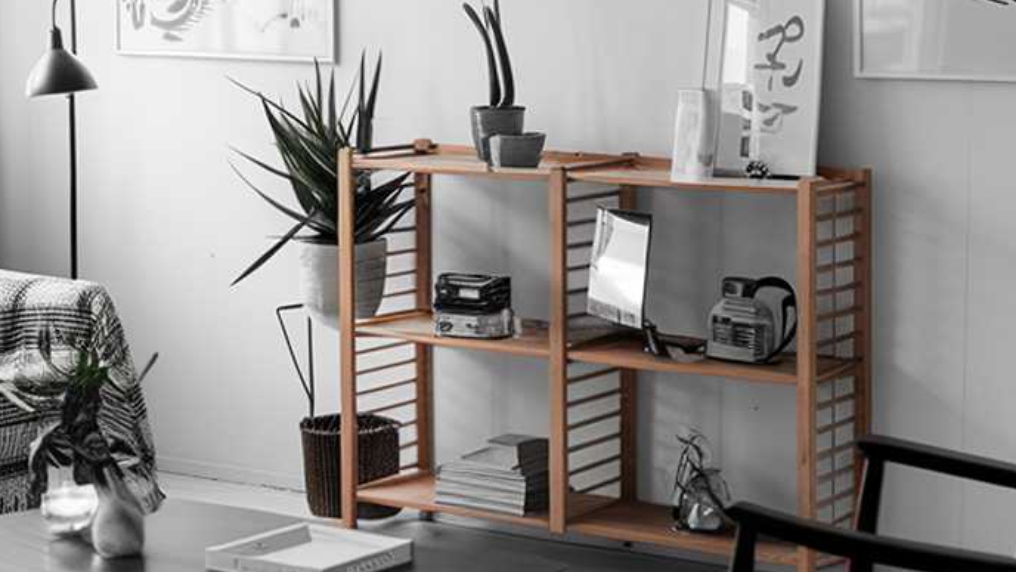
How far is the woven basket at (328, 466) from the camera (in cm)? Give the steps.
Opposite edges: (335, 414), (335, 519)
Physical size ≈ 26.2 cm
Size in pixels = 519 − 414 = 105 px
Focal length ≈ 2100 px
Depth = focal length × physical size ÷ size in pixels = 2100 × 26.2 ÷ 105 = 524.0 cm
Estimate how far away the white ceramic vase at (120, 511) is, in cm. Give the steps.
Opposite edges: (125, 474), (110, 562)
Physical size ≈ 14.9 cm
Size in pixels = √((125 − 110)² + (562 − 474)²) = 89 px
Depth = focal length × physical size ÷ size in pixels = 2100 × 14.9 ÷ 89 = 351.6 cm
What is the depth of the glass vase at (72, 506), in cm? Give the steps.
Opposite edges: (67, 466), (67, 537)
Physical size ≈ 12.1 cm
Size in pixels = 537 − 466 = 71 px
Depth = focal length × physical size ÷ size in pixels = 2100 × 12.1 ÷ 71 = 357.9 cm
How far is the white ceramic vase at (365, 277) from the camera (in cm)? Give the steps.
Opposite edges: (301, 282), (386, 282)
Physical size ≈ 21.0 cm
Size in pixels = 386 − 301 = 85 px
Depth = focal length × physical size ÷ size in pixels = 2100 × 21.0 ÷ 85 = 518.8 cm
